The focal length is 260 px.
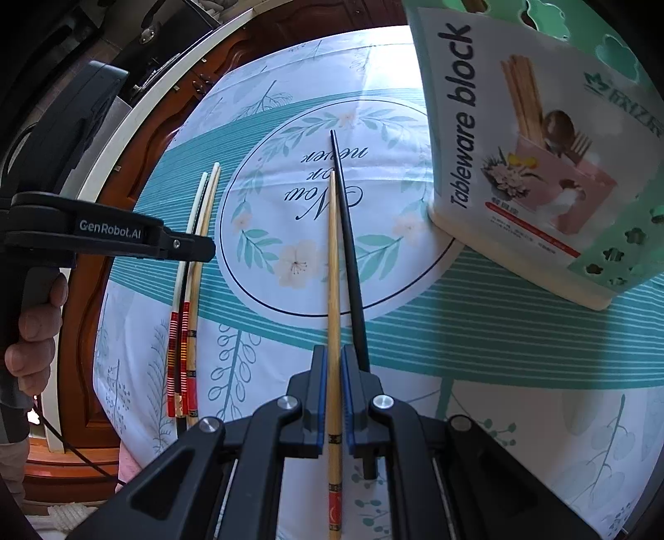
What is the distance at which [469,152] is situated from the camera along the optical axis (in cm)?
7.1

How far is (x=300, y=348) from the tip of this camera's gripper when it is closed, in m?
0.02

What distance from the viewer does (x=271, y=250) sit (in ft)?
0.55

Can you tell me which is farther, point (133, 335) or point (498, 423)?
point (133, 335)

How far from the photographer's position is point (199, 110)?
33.0cm

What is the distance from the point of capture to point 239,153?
22.1 centimetres

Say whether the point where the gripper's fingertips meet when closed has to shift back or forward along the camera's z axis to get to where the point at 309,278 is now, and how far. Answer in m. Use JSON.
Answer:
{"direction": "forward", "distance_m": 0.022}

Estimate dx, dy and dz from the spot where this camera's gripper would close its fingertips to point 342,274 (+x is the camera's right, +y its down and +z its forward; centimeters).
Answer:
(0.5, -4.3, 1.5)

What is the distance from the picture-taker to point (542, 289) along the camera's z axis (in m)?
0.10

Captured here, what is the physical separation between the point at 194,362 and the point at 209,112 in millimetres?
375

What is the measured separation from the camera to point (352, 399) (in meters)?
0.08

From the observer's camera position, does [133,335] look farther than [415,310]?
Yes

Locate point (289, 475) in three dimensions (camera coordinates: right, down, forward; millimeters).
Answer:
(-26, 114, 120)

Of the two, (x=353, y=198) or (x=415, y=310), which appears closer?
(x=415, y=310)

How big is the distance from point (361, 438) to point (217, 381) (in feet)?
0.41

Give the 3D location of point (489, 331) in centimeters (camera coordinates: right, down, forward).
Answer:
(7.9, 2.3, 10.8)

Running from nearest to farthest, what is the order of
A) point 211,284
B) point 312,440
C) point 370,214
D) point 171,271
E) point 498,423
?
point 312,440 → point 498,423 → point 370,214 → point 211,284 → point 171,271

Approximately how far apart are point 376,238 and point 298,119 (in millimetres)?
158

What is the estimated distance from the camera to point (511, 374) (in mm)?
98

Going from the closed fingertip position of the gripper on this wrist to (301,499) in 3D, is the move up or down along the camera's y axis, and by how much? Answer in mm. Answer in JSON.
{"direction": "down", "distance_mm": 93}

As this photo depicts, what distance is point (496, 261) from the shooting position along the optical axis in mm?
114

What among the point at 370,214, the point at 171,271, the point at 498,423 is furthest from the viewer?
the point at 171,271

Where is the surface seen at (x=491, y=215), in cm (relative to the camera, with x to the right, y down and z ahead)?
(6.9, -3.0, 9.1)

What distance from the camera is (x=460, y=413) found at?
4.02 inches

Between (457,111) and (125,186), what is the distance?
544 mm

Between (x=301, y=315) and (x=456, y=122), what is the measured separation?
0.12m

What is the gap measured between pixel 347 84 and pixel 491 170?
0.709ft
